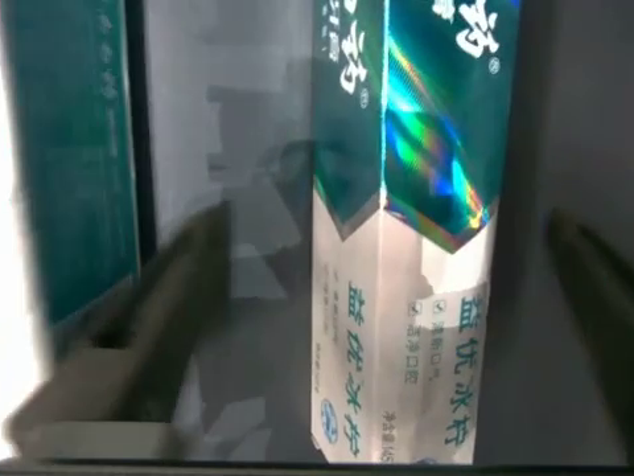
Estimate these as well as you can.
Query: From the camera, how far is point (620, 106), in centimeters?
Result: roughly 18.9 cm
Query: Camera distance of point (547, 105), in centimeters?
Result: roughly 18.0 cm
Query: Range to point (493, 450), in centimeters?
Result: roughly 21.4 cm
